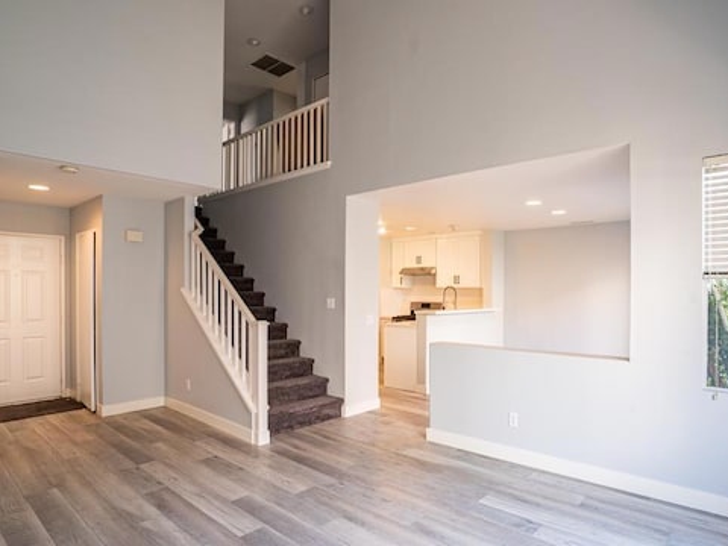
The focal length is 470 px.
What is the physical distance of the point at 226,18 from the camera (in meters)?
6.44

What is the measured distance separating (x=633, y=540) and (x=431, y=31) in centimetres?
433

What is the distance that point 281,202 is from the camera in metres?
6.17

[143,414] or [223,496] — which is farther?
[143,414]

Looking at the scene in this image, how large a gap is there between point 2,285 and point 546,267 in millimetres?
7584

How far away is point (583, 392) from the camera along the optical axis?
3.48 metres

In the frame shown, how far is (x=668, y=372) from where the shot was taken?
10.1 ft

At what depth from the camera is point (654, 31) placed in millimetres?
3121

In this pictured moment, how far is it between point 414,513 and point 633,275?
7.21ft

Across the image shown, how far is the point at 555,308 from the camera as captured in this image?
25.0ft

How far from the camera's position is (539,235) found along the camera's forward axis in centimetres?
782

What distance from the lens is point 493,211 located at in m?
6.18

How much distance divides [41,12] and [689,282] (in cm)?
526

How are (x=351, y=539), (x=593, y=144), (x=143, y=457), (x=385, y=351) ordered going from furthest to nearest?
(x=385, y=351) → (x=143, y=457) → (x=593, y=144) → (x=351, y=539)

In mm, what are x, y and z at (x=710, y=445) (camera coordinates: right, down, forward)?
(2211, 1097, 2920)

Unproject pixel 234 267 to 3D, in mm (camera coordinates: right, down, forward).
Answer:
(-1800, -74, 6734)

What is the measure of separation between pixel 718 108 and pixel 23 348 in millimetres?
7457

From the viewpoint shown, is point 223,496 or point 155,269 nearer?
point 223,496

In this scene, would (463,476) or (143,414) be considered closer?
(463,476)

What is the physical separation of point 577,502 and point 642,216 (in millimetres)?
2003

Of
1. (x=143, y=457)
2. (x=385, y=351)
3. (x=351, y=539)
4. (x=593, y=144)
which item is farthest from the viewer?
(x=385, y=351)

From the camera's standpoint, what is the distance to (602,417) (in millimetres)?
3382

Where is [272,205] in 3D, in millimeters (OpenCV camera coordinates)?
(-1193, -886, 6301)
